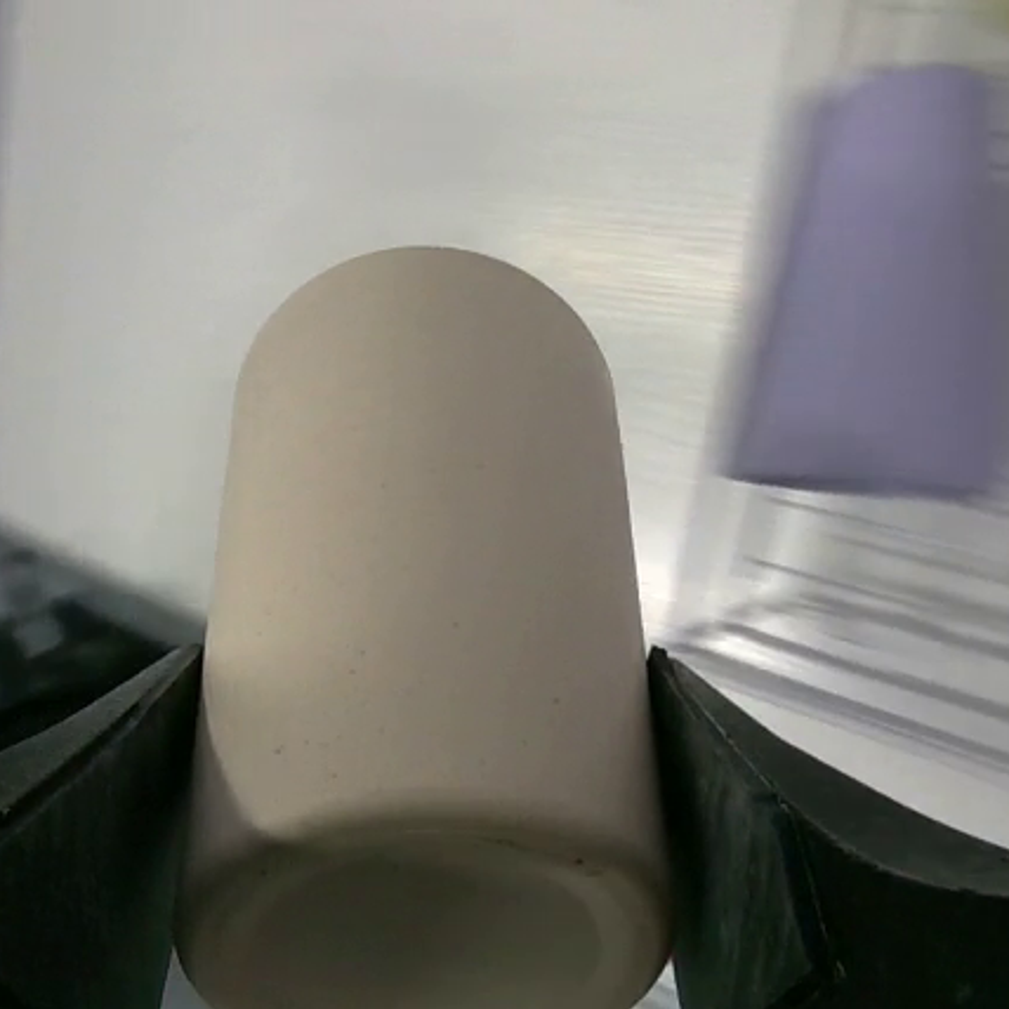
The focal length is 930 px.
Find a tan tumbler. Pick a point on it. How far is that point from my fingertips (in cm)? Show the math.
Where the fingertips would meet: pixel (426, 676), depth: about 14.9 cm
Tan tumbler: pixel (423, 889), depth: about 10.6 cm
Forward = object depth - fingertip depth = 10.6 - 14.9 = -4.3 cm
Right of the fingertips: about 0.1 cm
Down from the fingertips: about 1.9 cm
Distance = sqrt(forward^2 + right^2 + down^2) = sqrt((-4.3)^2 + 0.1^2 + 1.9^2) = 4.7 cm
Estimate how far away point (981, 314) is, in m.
0.271
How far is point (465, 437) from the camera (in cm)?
13.3
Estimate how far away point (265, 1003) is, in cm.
11.7
